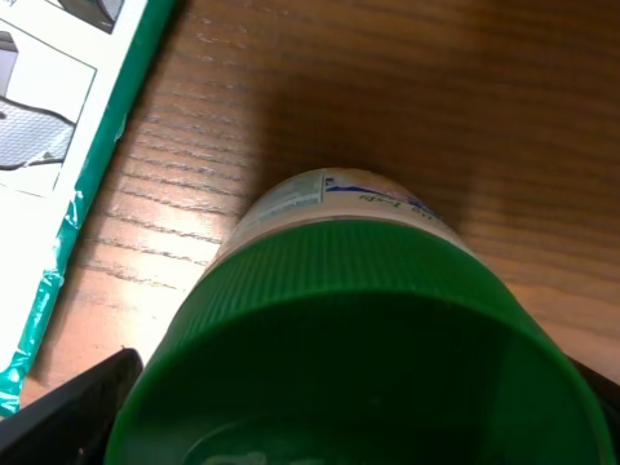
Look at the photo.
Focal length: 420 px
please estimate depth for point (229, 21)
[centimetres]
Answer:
Around 11.4 centimetres.
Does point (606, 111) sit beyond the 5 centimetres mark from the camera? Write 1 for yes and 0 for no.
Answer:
1
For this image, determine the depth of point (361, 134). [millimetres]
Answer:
Around 122 millimetres.
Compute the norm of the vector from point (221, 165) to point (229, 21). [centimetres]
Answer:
Around 4.0 centimetres.
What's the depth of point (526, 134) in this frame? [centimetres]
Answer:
Around 12.0 centimetres.
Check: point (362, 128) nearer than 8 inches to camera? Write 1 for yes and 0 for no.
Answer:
1
